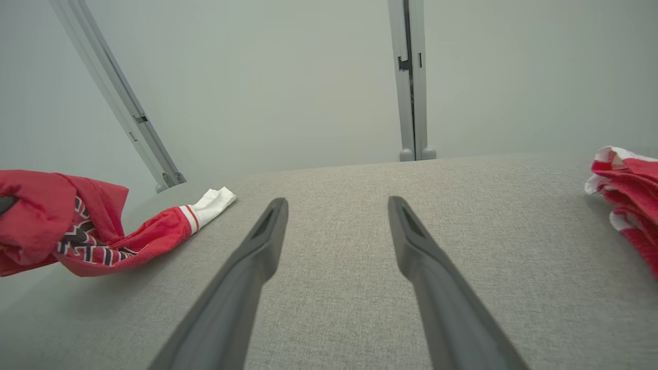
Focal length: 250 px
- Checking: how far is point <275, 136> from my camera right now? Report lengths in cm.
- 90.4 centimeters
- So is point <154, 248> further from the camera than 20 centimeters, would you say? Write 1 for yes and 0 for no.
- 1
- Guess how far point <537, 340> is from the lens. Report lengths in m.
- 0.172 meters
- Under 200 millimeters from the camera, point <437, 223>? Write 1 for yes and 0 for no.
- 0
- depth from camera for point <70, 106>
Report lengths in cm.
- 74.0 centimeters
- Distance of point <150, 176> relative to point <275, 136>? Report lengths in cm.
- 53.2 centimeters
